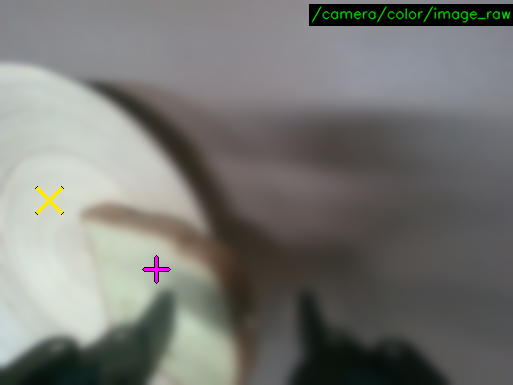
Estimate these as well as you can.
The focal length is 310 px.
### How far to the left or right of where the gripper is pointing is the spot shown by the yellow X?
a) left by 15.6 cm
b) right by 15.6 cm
a)

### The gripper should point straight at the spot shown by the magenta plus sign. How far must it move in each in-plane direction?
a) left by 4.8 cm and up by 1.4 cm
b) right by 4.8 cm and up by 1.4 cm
a)

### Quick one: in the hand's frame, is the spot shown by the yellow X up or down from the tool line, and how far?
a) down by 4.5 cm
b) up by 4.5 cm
b)

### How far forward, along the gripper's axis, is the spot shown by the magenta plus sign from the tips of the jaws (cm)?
1.7 cm

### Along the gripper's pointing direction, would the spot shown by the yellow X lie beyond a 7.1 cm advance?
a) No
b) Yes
b)

